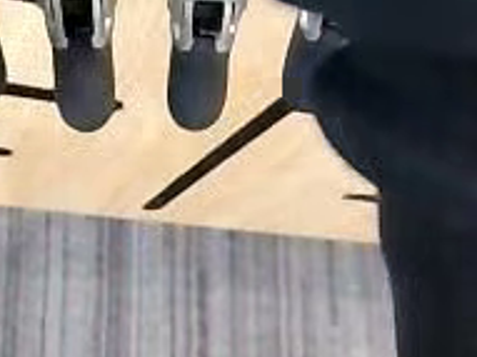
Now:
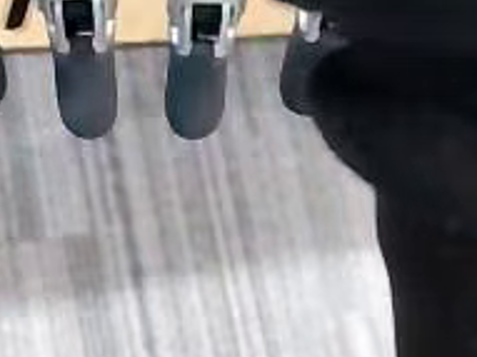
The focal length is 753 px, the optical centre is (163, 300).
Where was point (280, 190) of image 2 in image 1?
out of view
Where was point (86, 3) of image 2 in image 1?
on the gripper
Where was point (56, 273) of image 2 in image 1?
out of view
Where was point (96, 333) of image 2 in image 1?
out of view
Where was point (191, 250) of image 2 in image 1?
out of view
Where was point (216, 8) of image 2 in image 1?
on the gripper
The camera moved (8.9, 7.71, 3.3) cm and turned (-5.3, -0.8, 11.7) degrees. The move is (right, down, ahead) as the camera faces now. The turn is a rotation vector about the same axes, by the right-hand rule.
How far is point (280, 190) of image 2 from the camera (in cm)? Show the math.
Match in image 1: out of view, so can't triangulate
Estimated depth ≈ 70.8 cm
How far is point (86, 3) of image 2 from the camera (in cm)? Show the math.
Match in image 1: it moves with the camera, so can't triangulate
Estimated depth ≈ 14.9 cm
